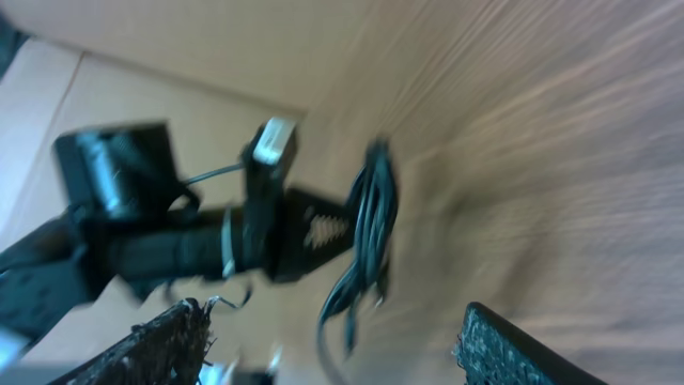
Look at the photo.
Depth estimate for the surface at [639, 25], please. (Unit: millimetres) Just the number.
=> 197
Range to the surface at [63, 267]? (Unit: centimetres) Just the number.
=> 22.7
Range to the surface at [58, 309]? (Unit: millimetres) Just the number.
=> 235
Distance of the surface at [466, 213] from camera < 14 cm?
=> No
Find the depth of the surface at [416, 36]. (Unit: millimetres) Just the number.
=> 460
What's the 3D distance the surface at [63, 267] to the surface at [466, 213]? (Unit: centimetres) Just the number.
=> 30.9
